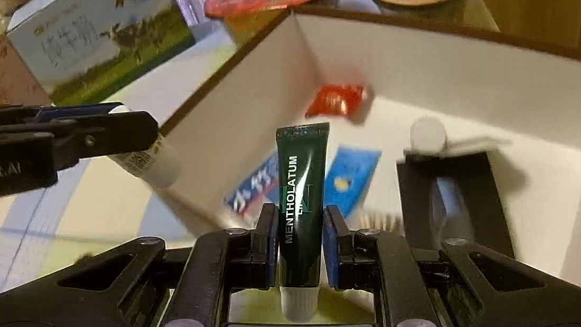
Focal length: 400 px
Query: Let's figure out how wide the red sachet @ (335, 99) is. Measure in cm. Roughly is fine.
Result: approx. 4 centimetres
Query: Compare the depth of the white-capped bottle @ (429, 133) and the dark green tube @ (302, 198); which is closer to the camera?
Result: the dark green tube
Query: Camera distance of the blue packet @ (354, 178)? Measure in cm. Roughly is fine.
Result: approx. 37 centimetres
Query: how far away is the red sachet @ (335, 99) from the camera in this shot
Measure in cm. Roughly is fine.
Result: approx. 44 centimetres
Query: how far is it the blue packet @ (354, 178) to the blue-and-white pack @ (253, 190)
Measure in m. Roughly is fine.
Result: approx. 0.10 metres
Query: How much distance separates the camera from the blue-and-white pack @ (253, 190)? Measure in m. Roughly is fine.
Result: approx. 0.37 metres
